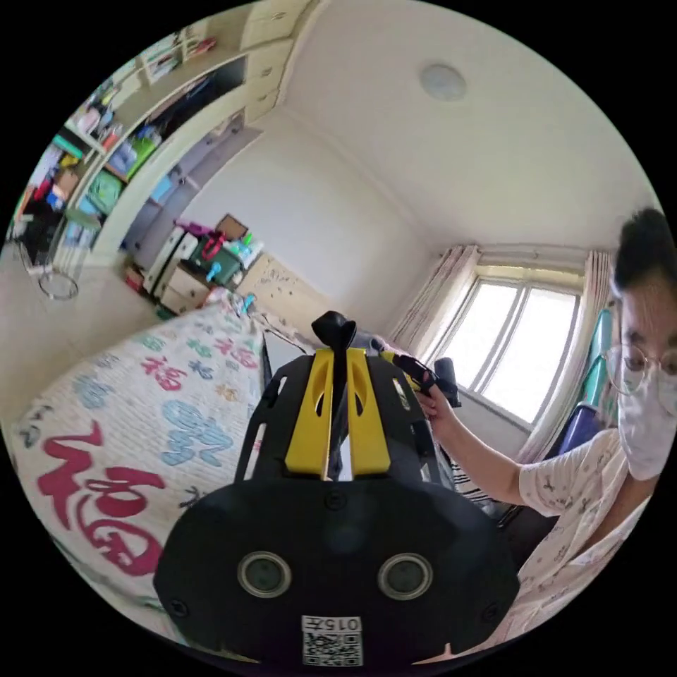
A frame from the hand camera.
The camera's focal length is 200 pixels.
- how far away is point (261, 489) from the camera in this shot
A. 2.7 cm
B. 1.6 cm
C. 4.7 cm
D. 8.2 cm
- C
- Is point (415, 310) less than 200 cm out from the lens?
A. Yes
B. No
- B
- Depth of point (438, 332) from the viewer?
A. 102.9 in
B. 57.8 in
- A
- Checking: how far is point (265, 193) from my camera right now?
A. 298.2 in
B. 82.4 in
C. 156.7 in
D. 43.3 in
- B
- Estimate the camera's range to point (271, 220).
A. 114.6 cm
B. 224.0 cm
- B
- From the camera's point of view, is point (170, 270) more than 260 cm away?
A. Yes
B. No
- B
